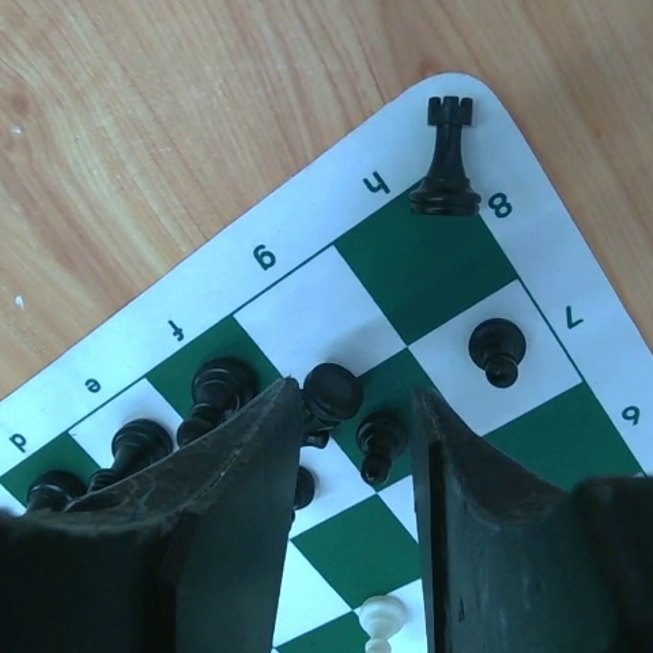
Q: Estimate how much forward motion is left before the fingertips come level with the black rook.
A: 1.5 in
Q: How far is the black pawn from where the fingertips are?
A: 1.2 in
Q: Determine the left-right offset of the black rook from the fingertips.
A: 0.9 in to the right
